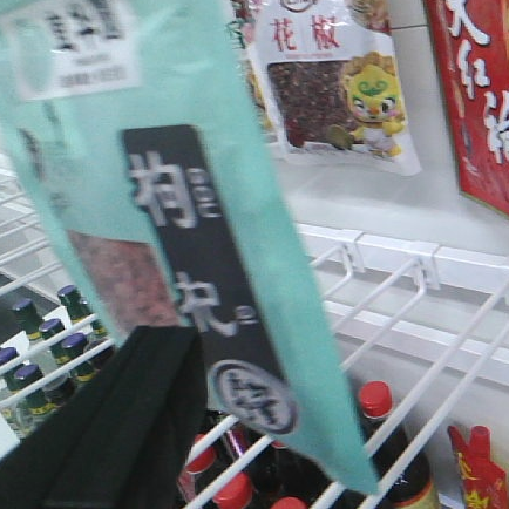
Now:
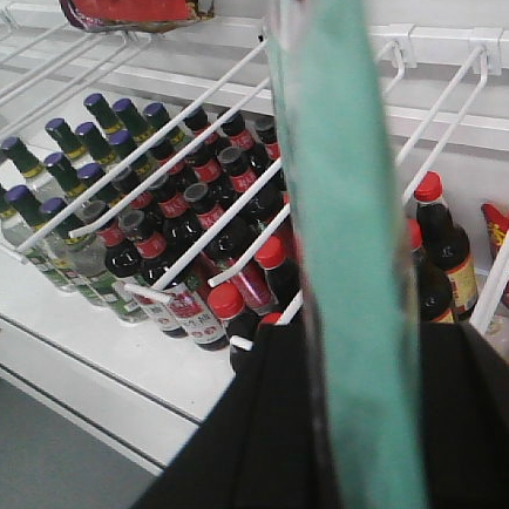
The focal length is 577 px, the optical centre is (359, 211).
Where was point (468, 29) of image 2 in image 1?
[410, 242]
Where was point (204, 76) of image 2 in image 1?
hidden
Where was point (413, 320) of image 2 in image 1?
out of view
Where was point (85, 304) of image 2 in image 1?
hidden
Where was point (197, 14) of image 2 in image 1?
hidden
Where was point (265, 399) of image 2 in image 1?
on the gripper
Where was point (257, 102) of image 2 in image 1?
hidden
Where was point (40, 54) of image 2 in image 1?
hidden
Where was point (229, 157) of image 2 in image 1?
hidden
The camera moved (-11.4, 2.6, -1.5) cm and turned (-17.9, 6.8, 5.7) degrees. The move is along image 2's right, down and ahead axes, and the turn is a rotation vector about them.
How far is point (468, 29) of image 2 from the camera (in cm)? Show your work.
Same point in image 1: (410, 242)
Lens distortion: small
With the camera's turn undone = (410, 242) rotated by (17.9, -6.8, -5.7) degrees = (335, 57)
Shift in x = 335 - 468 = -133 px
Pixels from centre = 335 - 359 = -24 px
Depth = (focal length * move right - pixels from centre * move ahead) / shift = (577 * (-11.4) - (-24) * (-1.5)) / (-133) = (-6577.8 - 36) / (-133) = -6613.8 / (-133) = 49.7 cm
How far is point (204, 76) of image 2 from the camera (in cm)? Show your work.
Same point in image 1: hidden, so can't triangulate
Depth ~ 75.3 cm
